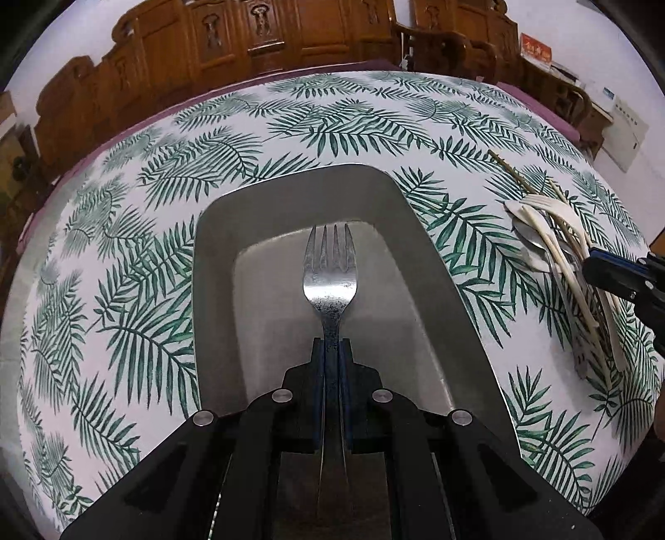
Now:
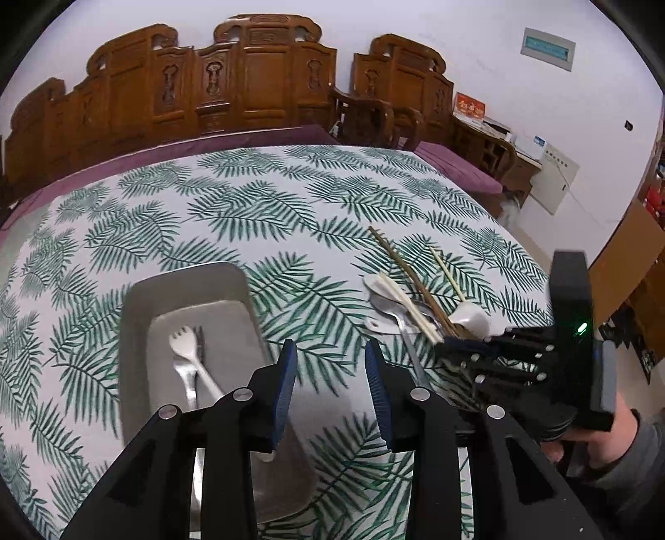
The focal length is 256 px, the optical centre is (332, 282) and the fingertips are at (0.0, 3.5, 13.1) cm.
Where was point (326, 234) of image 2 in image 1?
[447, 153]
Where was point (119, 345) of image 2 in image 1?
[192, 290]
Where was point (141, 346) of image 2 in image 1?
[224, 290]
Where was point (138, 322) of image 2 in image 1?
[219, 256]
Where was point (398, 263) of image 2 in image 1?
[528, 192]
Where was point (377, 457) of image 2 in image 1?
[536, 424]
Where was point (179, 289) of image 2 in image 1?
[284, 204]
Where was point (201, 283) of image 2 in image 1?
[319, 194]
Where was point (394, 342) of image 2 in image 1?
[544, 281]
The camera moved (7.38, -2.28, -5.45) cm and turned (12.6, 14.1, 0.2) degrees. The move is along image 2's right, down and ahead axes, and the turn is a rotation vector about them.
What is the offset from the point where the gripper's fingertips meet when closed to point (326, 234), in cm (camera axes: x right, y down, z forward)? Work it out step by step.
In image 1: (447, 153)
Lens distortion: too large to triangulate
Estimated depth ≈ 35.5 cm
Right of the camera = (x - centre x) · depth / focal length = (326 - 332) · 35.5 / 256 = -0.8 cm
Down from the camera = (y - centre y) · depth / focal length = (234 - 282) · 35.5 / 256 = -6.7 cm
Offset = (right, down, depth) - fingertips = (-0.8, -6.7, 35.5) - (0.0, 3.5, 13.1) = (-0.8, -10.2, 22.4) cm
Between the fingers? no
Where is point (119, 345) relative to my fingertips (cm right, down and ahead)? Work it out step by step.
In image 1: (192, 290)
Lens distortion: too large to triangulate
Estimated depth ≈ 14.4 cm
Right of the camera ≈ -16.7 cm
Down from the camera ≈ 4.9 cm
Offset = (right, down, depth) - fingertips = (-16.7, 4.9, 14.4) - (0.0, 3.5, 13.1) = (-16.7, 1.4, 1.3) cm
Between the fingers? no
